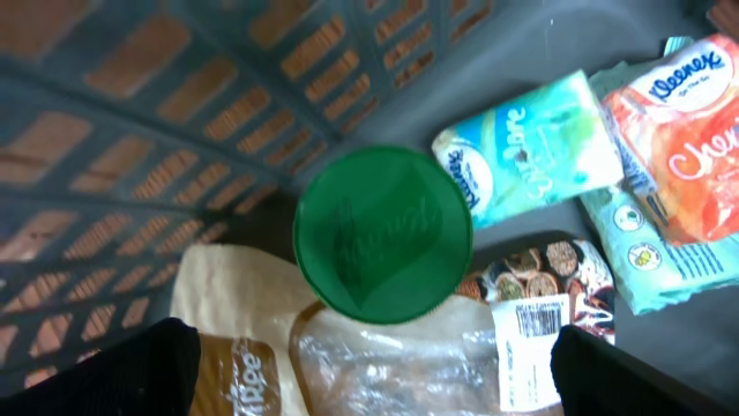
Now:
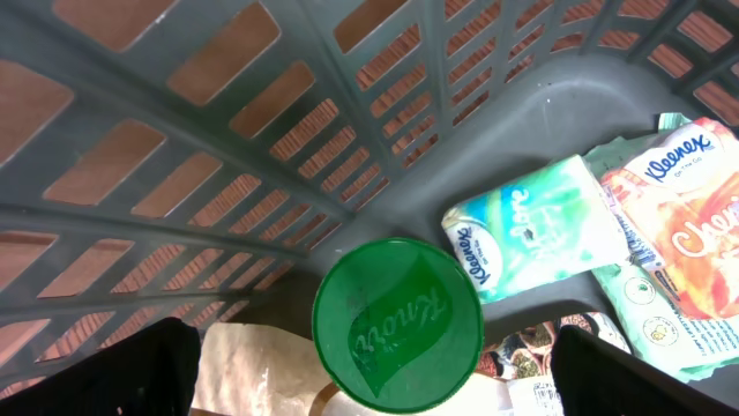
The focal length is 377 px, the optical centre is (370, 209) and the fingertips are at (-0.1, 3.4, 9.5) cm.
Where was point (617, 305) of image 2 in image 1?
[604, 232]
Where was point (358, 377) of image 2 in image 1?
[341, 288]
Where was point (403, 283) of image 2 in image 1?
[391, 194]
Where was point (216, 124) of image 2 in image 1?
out of view
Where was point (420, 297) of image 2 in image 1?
[409, 209]
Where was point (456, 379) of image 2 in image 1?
[441, 291]
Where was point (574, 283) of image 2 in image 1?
[562, 213]
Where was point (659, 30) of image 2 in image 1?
out of view
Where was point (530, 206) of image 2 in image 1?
[526, 125]
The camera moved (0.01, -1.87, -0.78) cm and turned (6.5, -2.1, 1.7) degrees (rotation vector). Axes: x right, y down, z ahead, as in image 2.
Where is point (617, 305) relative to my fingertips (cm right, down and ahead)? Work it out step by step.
Same point in image 1: (604, 232)
Lens distortion: small
Without the rotation = (604, 232) rotated by (-6.5, 2.1, -1.7) degrees = (628, 269)
Parallax in y = 269 - 305 = -36 px
Pixels from centre = 269 - 209 = 60 px
Depth = (focal length * move down - pixels from centre * move ahead) / parallax = (377 * (-1.87) - 60 * (-0.78)) / (-36) = (-704.99 - (-46.8)) / (-36) = -658.19 / (-36) = 18.3 cm
Right of the camera = (x - centre x) * depth / focal length = (617 - 370) * 18.3 / 377 = 12.0 cm
Down from the camera = (y - centre y) * depth / focal length = (305 - 209) * 18.3 / 377 = 4.7 cm
From the fingertips = (right, down, depth) - fingertips = (12.0, 4.7, 18.3) - (-0.1, 3.4, 9.5) = (12.1, 1.3, 8.8) cm
Between the fingers? no
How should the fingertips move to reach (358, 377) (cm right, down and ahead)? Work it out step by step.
Same point in image 1: (341, 288)
Lens distortion: small
Without the rotation = (341, 288) rotated by (-6.5, 2.1, -1.7) degrees = (357, 334)
Parallax in y = 334 - 377 = -43 px
Pixels from centre = 334 - 209 = 125 px
Depth = (focal length * move down - pixels from centre * move ahead) / parallax = (377 * (-1.87) - 125 * (-0.78)) / (-43) = (-704.99 - (-97.5)) / (-43) = -607.49 / (-43) = 14.1 cm
Right of the camera = (x - centre x) * depth / focal length = (358 - 370) * 14.1 / 377 = -0.4 cm
Down from the camera = (y - centre y) * depth / focal length = (377 - 209) * 14.1 / 377 = 6.3 cm
From the fingertips = (right, down, depth) - fingertips = (-0.4, 6.3, 14.1) - (-0.1, 3.4, 9.5) = (-0.3, 2.9, 4.6) cm
Between the fingers? no
